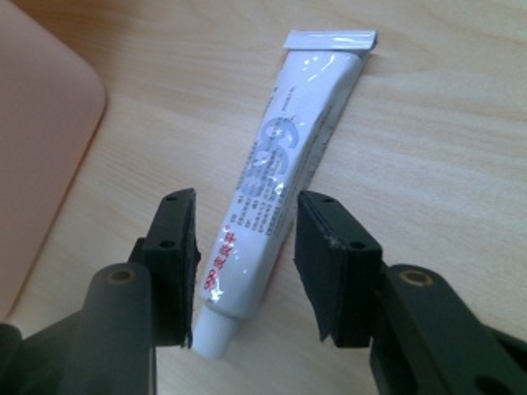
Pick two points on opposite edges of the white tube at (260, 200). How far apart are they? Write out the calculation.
Actual span ≈ 13.2 cm
Opposite edges: (194, 350), (336, 29)
Span in pixels = sqrt((336 - 194)^2 + (350 - 29)^2) = 351 px
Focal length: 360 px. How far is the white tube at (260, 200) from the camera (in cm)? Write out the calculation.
Depth = focal length * actual span / span in pixels = 360 * 13.2 / 351 = 13.5 cm
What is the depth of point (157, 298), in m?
0.07
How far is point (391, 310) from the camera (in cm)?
6.4
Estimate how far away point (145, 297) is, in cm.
6.4
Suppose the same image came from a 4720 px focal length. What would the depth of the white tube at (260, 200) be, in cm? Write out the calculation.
Depth = focal length * actual span / span in pixels = 4720 * 13.2 / 351 = 177.5 cm
